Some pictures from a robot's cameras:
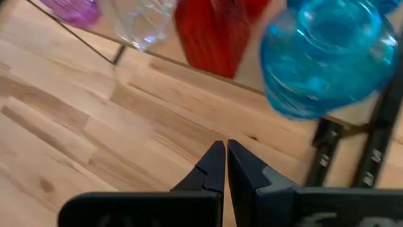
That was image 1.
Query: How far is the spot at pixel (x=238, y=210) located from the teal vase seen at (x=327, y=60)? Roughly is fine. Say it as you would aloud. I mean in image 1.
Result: eleven centimetres
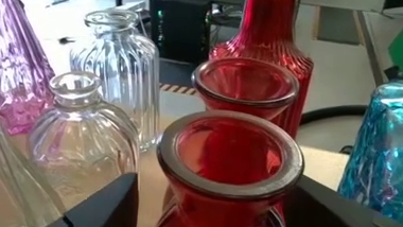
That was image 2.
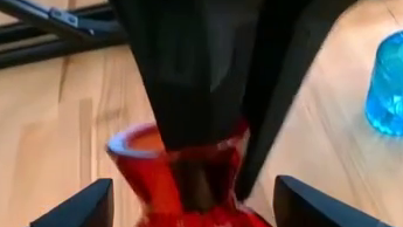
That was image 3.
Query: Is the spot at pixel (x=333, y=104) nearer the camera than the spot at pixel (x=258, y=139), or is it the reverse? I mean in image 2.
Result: the spot at pixel (x=258, y=139)
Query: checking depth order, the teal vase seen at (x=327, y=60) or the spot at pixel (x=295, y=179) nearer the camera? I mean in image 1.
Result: the teal vase seen at (x=327, y=60)
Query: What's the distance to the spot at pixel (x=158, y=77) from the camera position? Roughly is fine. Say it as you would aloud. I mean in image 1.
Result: thirty-nine centimetres
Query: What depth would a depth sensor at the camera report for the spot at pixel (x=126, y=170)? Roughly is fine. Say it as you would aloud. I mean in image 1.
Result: thirty-six centimetres
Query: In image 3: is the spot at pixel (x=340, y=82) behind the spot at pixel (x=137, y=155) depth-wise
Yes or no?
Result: yes
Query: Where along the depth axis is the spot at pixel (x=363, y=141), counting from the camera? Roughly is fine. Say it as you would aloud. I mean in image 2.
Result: seventeen centimetres
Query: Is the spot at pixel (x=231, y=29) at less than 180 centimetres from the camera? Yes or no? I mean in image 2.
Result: no
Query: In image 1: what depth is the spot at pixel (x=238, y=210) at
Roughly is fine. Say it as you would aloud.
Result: eight centimetres
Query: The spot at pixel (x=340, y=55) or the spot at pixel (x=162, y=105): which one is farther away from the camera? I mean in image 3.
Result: the spot at pixel (x=340, y=55)
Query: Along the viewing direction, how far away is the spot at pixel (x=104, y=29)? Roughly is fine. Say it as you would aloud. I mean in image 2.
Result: twenty-two centimetres
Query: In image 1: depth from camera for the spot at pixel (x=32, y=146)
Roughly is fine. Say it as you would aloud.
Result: forty-two centimetres
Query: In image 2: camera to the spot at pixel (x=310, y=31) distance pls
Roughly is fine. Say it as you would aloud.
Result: three hundred ninety-three centimetres
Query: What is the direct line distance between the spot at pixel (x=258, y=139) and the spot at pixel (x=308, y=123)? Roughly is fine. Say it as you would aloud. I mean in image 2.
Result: two hundred twenty-four centimetres
